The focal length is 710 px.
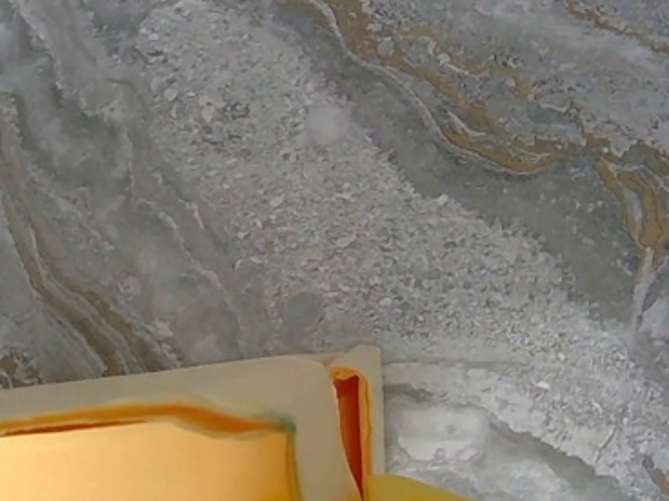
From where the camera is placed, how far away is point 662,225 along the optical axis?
7.71 inches

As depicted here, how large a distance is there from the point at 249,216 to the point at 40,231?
0.203 feet

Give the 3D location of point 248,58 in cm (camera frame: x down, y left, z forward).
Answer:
(-5.7, 2.5, 21.0)

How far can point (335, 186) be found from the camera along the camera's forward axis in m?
0.204

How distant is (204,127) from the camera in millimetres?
208

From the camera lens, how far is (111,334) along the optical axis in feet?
0.666

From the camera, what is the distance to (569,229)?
198mm

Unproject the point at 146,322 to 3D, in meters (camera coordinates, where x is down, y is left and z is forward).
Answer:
(0.020, 0.053, 0.203)

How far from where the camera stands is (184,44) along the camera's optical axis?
21.2cm

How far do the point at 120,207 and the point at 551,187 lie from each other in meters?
0.124

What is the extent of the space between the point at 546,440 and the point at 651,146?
8.8 centimetres

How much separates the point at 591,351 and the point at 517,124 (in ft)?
0.219

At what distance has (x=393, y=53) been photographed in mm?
207

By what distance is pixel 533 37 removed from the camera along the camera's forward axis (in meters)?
0.205

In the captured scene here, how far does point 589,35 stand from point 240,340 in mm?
133

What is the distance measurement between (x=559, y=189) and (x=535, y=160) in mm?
11

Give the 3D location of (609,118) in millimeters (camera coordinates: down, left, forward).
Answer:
(-38, -78, 200)

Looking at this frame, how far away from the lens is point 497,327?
0.643ft
